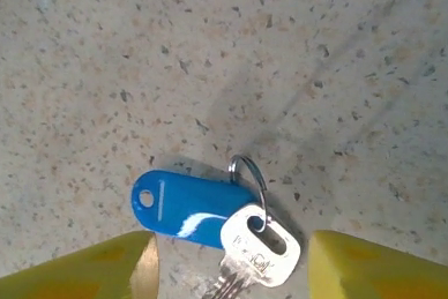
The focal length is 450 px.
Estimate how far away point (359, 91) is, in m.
0.132
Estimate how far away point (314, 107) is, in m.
0.139
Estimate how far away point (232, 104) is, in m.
0.155
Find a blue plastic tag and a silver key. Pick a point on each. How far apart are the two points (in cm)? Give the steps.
Blue plastic tag: pixel (184, 207), depth ~ 15.1 cm
Silver key: pixel (248, 264), depth ~ 14.3 cm
Offset in the image plane ~ 2.7 cm
Depth offset = 15.1 - 14.3 = 0.8 cm
Distance = sqrt(offset in the image plane**2 + depth offset**2) = sqrt(2.7**2 + 0.8**2) = 2.8 cm
